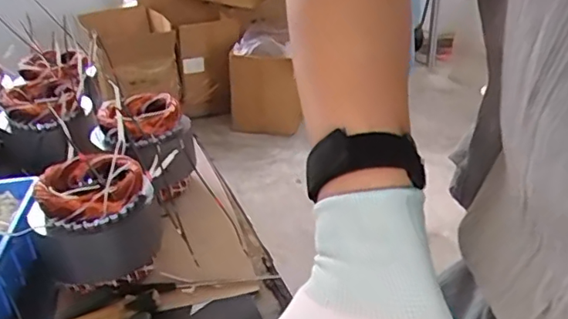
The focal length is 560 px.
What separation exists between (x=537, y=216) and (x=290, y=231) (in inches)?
78.78

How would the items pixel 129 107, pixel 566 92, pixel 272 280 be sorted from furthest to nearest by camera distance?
pixel 129 107
pixel 272 280
pixel 566 92

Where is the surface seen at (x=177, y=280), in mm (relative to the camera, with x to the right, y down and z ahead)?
(-135, 153, 702)

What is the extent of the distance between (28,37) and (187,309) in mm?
763

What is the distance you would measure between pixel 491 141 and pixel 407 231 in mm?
90

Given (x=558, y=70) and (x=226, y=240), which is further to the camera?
(x=226, y=240)

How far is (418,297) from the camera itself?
27.9cm

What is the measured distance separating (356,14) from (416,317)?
0.624 feet

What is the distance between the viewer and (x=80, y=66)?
3.788 feet

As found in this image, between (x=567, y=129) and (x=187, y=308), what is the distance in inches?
22.22

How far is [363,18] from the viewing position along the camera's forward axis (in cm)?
35.6

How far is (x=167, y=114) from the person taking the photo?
2.851ft

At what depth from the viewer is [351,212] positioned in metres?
0.291

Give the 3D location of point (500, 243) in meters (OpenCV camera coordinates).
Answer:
(0.101, 0.039, 0.259)

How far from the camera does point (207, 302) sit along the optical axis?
68.1cm

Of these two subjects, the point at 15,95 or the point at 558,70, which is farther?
the point at 15,95

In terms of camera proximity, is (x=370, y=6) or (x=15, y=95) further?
(x=15, y=95)

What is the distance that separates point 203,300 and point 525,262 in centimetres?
51.0

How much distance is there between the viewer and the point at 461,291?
38.5cm

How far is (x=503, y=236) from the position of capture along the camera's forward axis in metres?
0.258

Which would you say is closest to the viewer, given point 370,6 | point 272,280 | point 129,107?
point 370,6

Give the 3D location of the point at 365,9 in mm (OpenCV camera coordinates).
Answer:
(52, -96, 355)

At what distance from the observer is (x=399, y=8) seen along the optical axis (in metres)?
0.360
